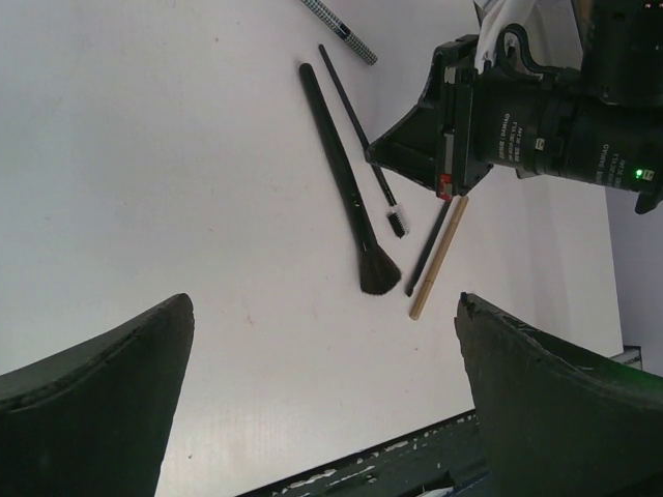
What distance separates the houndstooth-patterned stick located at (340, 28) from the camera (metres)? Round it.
0.37m
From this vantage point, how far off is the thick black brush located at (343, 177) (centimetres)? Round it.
35cm
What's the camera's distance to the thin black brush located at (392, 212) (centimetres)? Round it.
40cm
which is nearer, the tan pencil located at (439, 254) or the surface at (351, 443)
the surface at (351, 443)
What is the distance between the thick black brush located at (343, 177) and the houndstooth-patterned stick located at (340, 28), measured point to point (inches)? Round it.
5in
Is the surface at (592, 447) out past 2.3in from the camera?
yes
